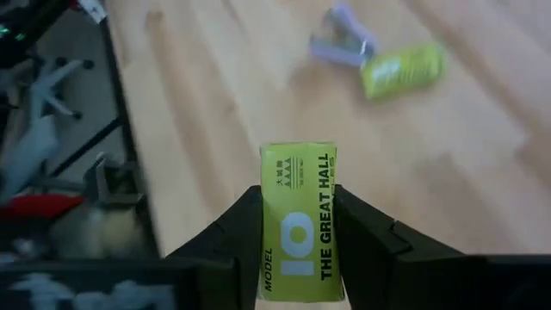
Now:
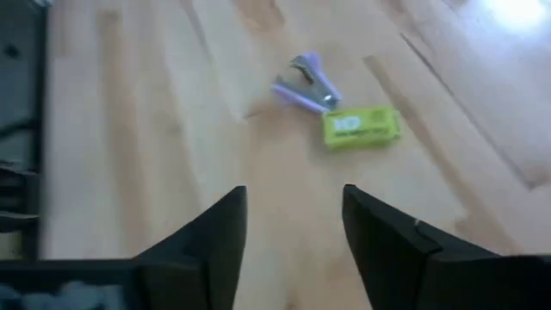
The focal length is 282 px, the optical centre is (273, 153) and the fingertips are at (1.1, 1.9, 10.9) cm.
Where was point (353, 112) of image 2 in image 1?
[392, 57]
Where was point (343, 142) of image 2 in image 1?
[384, 90]
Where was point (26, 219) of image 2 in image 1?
[136, 202]
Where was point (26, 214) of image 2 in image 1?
[136, 196]
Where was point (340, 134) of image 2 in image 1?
[381, 83]
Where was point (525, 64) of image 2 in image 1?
out of view
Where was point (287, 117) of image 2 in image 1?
[328, 74]
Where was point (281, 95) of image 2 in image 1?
[318, 54]
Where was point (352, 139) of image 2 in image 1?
[393, 86]
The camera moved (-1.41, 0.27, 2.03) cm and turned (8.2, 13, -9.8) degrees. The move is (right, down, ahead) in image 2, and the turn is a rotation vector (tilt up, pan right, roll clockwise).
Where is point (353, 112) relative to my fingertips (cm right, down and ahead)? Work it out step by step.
Match in image 1: (392, 57)
Lens distortion: small
Corrected for the turn = (392, 57) rotated by (-8.2, -13, 9.8) degrees = (329, 119)
Disparity in x = 329 - 353 = -24 px
Pixels from centre = 329 - 273 = 56 px
Depth = (focal length * move right - pixels from centre * move ahead) / disparity = (282 * (-1.41) - 56 * 2.03) / (-24) = (-397.62 - 113.68) / (-24) = -511.3 / (-24) = 21.3 cm
Right of the camera = (x - centre x) * depth / focal length = (353 - 273) * 21.3 / 282 = 6.0 cm
Down from the camera = (y - centre y) * depth / focal length = (112 - 153) * 21.3 / 282 = -3.1 cm
Offset = (right, down, depth) - fingertips = (6.0, -3.1, 21.3) - (1.1, 1.9, 10.9) = (4.9, -5.0, 10.4) cm
Would closing now pinch that exact spot? no
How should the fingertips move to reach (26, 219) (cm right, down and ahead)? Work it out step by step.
Match in image 1: (136, 202)
Lens distortion: small
Corrected for the turn = (136, 202) rotated by (-8.2, -13, 9.8) degrees = (27, 221)
Disparity in y = 221 - 219 = 2 px, too small to triangulate
Depth: about 24.5 cm
Right of the camera: about -21.8 cm
Down from the camera: about 5.8 cm
Offset = (right, down, depth) - fingertips = (-21.8, 5.8, 24.5) - (1.1, 1.9, 10.9) = (-22.9, 3.9, 13.6) cm
Would closing now pinch that exact spot? no
